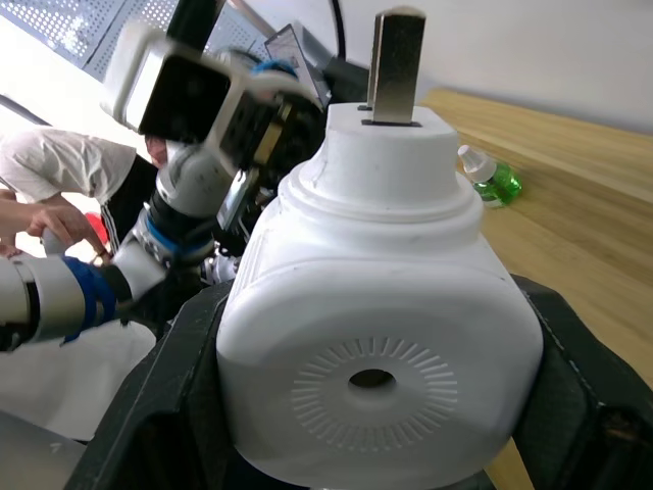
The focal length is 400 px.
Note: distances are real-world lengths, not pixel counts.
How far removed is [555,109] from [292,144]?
0.368 meters

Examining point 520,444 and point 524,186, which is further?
point 524,186

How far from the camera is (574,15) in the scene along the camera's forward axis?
29.1 cm

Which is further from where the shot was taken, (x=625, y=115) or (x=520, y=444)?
(x=625, y=115)

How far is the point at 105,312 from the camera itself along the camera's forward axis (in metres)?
0.328

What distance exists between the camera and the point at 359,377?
0.075 meters

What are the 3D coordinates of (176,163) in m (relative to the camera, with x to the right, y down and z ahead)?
(-0.112, -0.062, 0.290)

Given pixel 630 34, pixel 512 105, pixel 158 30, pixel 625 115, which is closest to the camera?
pixel 158 30

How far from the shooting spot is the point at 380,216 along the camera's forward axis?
0.206 ft

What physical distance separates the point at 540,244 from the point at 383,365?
1.136ft

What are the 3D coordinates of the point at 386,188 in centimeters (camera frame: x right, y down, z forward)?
(0.9, -0.9, 6.3)

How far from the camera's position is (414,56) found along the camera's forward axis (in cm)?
6.3

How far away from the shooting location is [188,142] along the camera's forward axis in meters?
0.179

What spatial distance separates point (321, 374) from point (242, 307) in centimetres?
1.8

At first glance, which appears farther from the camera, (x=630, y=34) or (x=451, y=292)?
(x=630, y=34)

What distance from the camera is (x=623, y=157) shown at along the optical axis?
344 millimetres

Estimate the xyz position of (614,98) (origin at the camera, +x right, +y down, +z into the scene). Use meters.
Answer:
(0.250, -0.131, 0.341)

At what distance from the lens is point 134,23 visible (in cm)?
16.2

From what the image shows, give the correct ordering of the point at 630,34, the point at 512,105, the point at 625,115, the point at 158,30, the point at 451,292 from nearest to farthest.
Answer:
the point at 451,292, the point at 158,30, the point at 630,34, the point at 625,115, the point at 512,105

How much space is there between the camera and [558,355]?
0.212ft

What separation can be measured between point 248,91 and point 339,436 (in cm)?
16.3

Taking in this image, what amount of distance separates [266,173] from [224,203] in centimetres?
3.1

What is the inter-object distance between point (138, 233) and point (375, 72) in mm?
329
